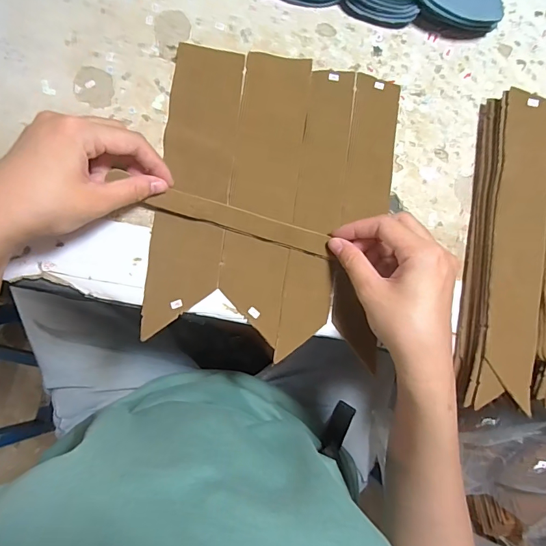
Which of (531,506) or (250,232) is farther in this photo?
(531,506)

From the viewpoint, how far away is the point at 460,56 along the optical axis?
0.37 meters

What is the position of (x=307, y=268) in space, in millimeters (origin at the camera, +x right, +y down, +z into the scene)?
(28, -3, 329)

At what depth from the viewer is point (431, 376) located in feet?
0.87

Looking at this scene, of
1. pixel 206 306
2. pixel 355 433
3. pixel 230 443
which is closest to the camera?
pixel 230 443

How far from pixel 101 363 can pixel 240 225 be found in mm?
267

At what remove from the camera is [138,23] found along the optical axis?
335 mm

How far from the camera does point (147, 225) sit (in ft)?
1.05

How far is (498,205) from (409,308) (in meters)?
0.12

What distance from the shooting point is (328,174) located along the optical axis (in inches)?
13.35

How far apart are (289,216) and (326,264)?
4.8 cm

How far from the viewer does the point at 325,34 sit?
0.35 metres

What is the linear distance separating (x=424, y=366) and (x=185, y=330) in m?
0.38

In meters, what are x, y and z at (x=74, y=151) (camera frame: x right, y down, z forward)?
(-0.121, -0.074, 0.251)

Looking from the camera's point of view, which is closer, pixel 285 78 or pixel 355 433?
pixel 285 78

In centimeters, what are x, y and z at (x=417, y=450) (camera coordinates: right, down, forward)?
(10.1, 12.5, 28.9)

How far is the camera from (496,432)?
52.6cm

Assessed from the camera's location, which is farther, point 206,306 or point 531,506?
point 531,506

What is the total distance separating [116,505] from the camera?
0.616ft

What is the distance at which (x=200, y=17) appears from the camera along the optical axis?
1.127 feet

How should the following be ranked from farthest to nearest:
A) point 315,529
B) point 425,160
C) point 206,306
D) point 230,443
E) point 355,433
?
point 355,433
point 425,160
point 206,306
point 230,443
point 315,529

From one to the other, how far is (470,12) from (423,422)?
1.069ft

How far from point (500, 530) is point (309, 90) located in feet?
2.06
